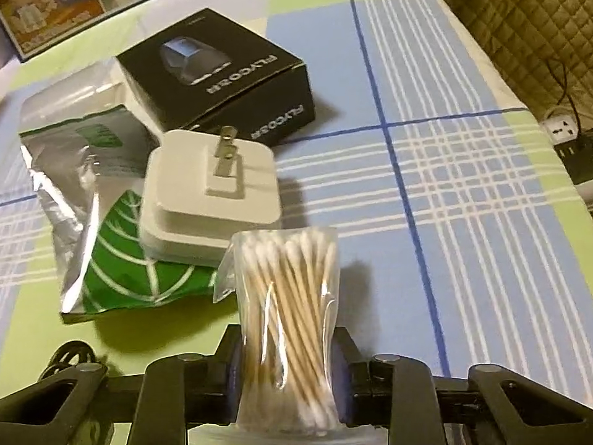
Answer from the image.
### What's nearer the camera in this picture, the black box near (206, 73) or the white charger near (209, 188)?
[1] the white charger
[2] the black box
1

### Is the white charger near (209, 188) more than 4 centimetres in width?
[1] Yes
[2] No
1

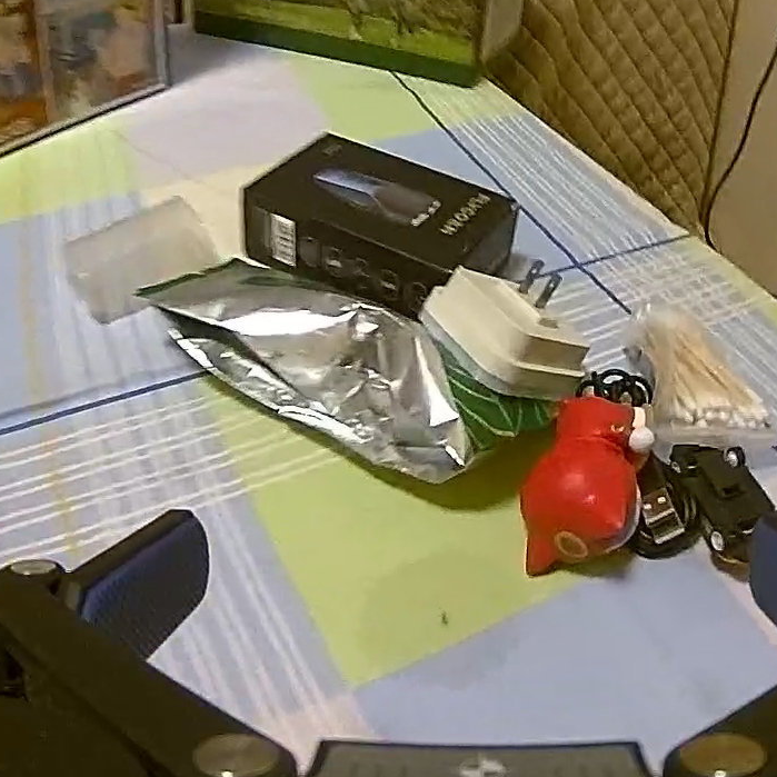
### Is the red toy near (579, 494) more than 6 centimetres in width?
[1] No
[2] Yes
1

